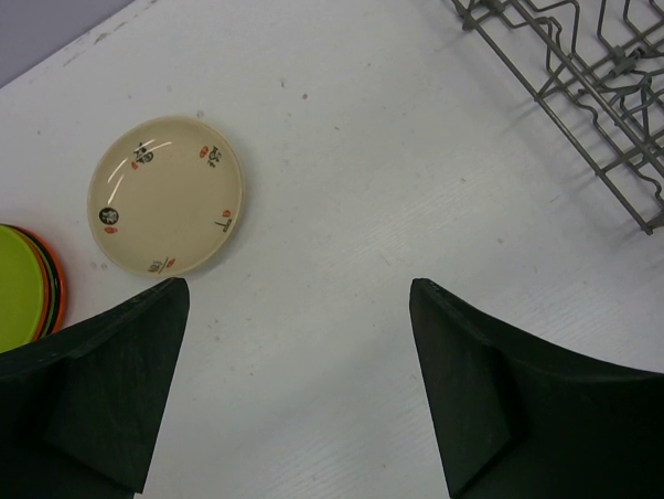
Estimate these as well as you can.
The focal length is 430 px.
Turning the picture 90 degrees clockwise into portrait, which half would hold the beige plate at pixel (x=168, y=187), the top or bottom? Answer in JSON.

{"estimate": "top"}

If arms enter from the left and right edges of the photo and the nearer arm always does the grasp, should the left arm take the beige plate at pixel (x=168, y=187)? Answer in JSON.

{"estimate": "yes"}

